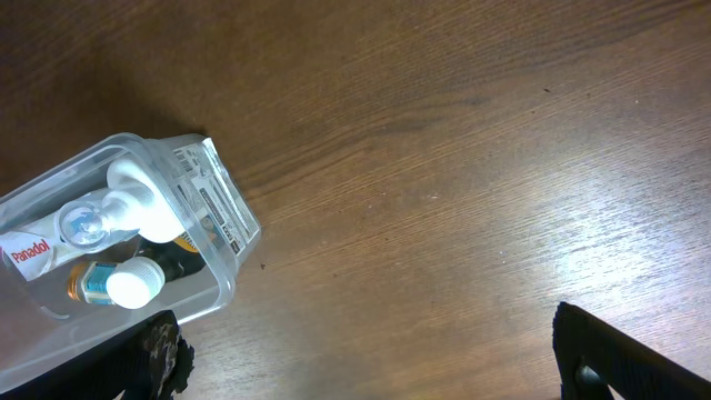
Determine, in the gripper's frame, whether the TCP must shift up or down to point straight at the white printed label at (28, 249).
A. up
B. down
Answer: B
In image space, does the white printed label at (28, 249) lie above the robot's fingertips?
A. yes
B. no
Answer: A
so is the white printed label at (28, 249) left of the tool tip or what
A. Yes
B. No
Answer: A
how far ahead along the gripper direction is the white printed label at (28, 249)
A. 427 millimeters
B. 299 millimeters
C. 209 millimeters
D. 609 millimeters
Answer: C
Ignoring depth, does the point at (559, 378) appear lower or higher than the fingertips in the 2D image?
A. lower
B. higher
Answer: A
